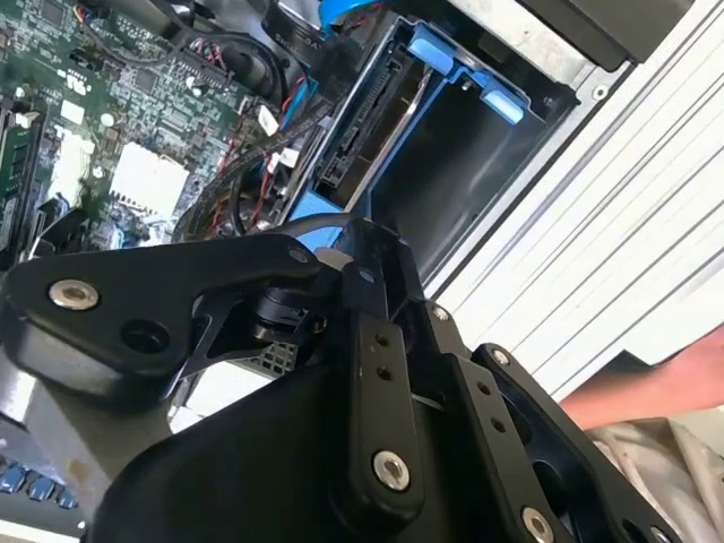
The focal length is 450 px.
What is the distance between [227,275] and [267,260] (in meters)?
0.013

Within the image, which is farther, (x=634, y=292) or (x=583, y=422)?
(x=583, y=422)

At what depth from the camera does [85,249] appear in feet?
1.161

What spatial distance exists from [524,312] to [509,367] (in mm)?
310

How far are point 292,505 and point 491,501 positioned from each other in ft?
0.103

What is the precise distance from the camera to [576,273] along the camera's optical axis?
0.382 m

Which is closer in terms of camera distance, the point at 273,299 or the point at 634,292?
the point at 273,299

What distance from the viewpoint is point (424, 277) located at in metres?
0.206

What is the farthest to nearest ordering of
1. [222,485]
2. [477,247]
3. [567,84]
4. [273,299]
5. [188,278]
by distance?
[477,247], [567,84], [273,299], [188,278], [222,485]

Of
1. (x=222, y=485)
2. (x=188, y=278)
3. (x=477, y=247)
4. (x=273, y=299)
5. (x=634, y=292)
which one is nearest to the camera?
(x=222, y=485)

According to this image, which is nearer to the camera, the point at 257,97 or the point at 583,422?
the point at 257,97

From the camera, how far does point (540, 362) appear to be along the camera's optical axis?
1.442 ft

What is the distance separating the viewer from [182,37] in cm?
27.2

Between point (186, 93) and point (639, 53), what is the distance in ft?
0.845

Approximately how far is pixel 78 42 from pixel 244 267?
0.274 m

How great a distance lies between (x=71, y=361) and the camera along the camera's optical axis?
2.49 inches

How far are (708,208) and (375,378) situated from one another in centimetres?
38.6

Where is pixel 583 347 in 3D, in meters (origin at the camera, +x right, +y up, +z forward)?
(0.216, -0.076, 0.431)

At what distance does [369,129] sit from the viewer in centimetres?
17.6

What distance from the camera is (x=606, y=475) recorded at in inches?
3.56

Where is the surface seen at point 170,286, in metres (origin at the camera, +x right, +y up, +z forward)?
(-0.035, -0.003, 0.081)

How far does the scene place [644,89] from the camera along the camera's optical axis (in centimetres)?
30.2

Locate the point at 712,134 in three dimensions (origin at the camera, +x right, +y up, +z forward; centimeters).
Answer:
(25.0, 9.7, 31.5)
